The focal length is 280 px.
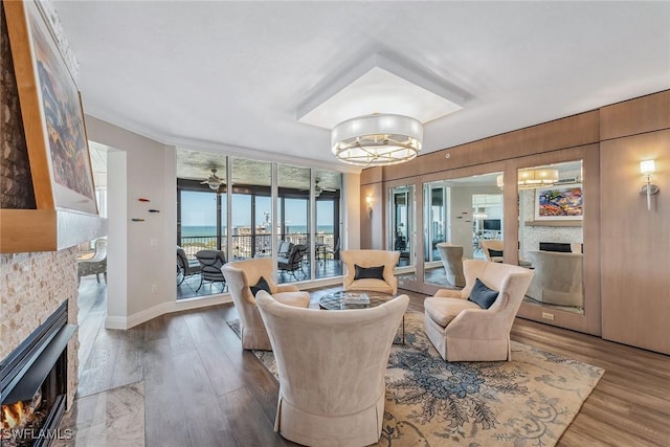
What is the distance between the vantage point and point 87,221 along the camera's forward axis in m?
1.61

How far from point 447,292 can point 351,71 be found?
280 cm

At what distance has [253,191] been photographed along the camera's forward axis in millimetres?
5781

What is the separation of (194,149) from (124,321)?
2754 millimetres

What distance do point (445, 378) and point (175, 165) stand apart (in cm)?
474

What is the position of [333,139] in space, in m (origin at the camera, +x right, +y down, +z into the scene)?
(-0.02, -0.90, 3.00)

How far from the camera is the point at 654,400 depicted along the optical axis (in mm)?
2211

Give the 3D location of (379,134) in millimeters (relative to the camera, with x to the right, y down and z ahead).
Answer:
(428, -855, 2680)

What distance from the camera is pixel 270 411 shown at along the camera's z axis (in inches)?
83.2

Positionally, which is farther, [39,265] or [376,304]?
[376,304]

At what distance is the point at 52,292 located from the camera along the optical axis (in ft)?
5.92

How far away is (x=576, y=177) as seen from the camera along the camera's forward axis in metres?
3.66

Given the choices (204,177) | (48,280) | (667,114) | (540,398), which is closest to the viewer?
(48,280)

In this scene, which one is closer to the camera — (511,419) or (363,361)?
(363,361)

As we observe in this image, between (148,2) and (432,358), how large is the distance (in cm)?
369

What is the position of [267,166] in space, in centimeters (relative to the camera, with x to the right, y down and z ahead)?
(-138, -116, 572)

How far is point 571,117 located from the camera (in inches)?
141

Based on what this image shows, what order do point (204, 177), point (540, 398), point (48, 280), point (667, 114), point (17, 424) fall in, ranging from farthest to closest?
point (204, 177), point (667, 114), point (540, 398), point (48, 280), point (17, 424)

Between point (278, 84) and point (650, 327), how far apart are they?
185 inches

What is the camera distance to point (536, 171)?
4.00 metres

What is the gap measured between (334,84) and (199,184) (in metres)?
3.67

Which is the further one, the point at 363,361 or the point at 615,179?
the point at 615,179

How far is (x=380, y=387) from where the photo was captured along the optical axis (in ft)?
6.15
